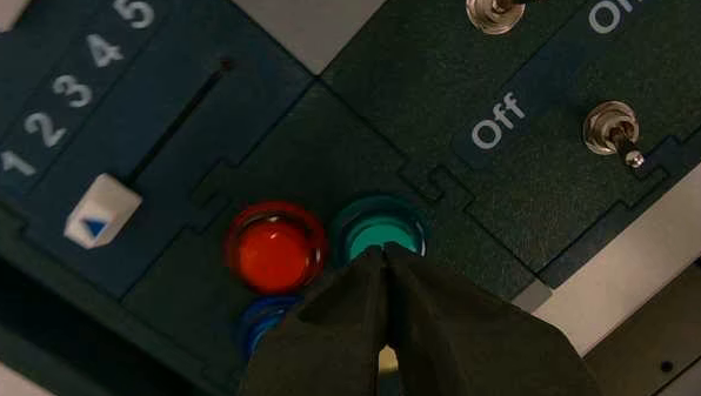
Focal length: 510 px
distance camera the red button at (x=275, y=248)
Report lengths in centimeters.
approximately 15.6 centimeters

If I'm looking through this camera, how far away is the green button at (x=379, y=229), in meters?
approximately 0.158 meters

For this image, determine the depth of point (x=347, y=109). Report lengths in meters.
approximately 0.151 meters

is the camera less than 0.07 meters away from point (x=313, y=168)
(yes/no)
no

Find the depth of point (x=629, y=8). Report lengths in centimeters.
approximately 14.4 centimeters

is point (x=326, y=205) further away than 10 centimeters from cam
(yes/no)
yes

